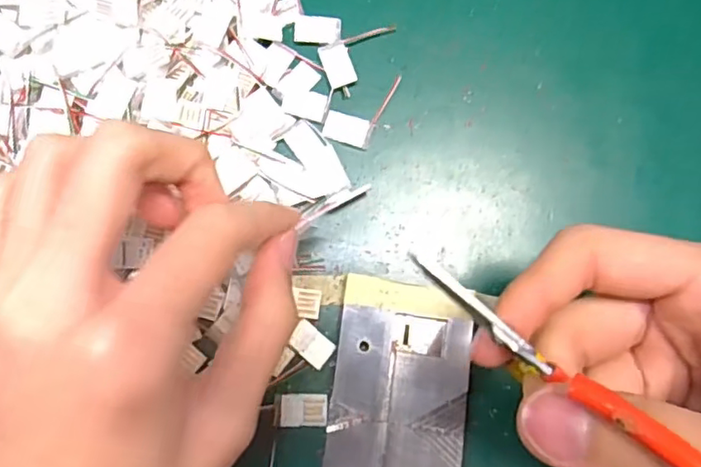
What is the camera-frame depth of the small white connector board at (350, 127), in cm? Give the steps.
Edge pixels: (323, 122), (369, 136)
Actual span across the view ≈ 2.0 cm
Span in the image = √((369 - 323)² + (136 - 122)²) = 48 px
Focal length ≈ 590 px
Distance = focal length × actual span / span in the image = 590 × 2.0 / 48 = 24.6 cm
